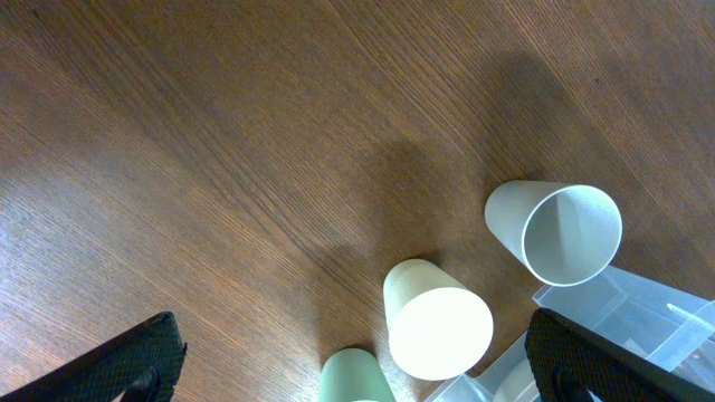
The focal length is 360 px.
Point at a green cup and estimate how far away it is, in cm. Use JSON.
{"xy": [353, 381], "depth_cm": 29.6}
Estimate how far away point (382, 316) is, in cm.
35.0
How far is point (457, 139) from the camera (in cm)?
32.0
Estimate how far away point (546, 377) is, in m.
0.09
